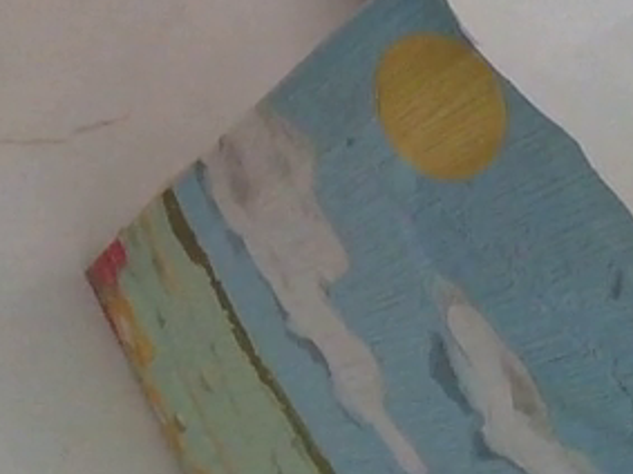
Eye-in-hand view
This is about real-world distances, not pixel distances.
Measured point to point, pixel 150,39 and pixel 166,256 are 162 millimeters apart.
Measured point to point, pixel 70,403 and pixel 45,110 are 127 millimeters apart.
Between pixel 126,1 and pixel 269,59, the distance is 80 millimeters.
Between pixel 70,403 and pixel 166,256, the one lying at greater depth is pixel 70,403.
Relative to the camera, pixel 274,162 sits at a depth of 218 millimeters.
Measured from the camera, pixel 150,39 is 418 millimeters away.
